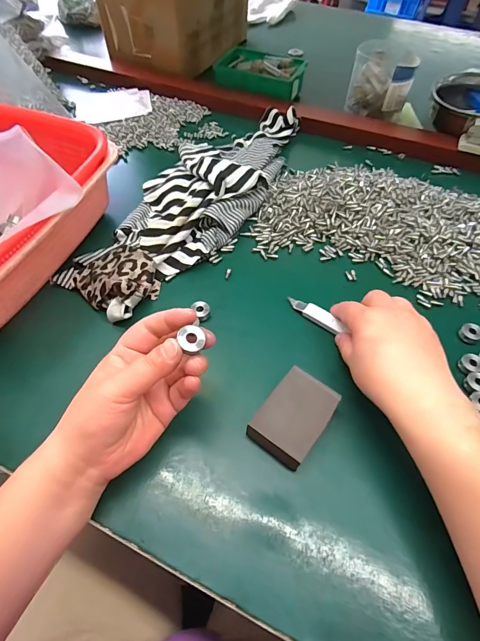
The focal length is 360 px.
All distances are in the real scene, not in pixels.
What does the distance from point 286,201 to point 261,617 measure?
0.41m

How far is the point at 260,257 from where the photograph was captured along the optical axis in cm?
43.2

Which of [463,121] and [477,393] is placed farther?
[463,121]

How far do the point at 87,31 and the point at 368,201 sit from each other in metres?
0.83

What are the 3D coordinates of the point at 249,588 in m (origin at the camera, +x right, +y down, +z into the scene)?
(0.007, 0.182, 0.247)

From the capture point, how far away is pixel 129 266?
0.38 meters

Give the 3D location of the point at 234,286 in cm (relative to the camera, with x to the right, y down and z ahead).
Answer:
(-0.6, -3.9, 40.9)

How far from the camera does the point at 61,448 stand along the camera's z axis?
23.7 cm

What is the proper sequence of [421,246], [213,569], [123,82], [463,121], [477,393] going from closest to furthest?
[213,569] → [477,393] → [421,246] → [463,121] → [123,82]

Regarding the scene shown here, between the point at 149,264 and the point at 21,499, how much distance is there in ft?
0.77

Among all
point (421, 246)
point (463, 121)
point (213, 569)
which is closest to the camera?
point (213, 569)

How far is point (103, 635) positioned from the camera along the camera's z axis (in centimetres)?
38.0

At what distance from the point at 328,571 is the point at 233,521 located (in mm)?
73

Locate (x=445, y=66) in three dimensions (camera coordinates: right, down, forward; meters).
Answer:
(0.438, -0.543, 0.776)

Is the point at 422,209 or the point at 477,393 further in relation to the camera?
the point at 422,209

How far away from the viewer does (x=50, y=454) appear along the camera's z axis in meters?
0.24

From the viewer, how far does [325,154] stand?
1.911 ft

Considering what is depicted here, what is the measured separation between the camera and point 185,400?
0.27m

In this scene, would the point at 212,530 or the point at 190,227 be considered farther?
the point at 190,227

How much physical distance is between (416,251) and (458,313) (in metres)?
0.09

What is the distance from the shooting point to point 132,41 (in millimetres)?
652

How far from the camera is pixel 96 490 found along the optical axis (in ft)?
0.84

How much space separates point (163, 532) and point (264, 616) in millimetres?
87
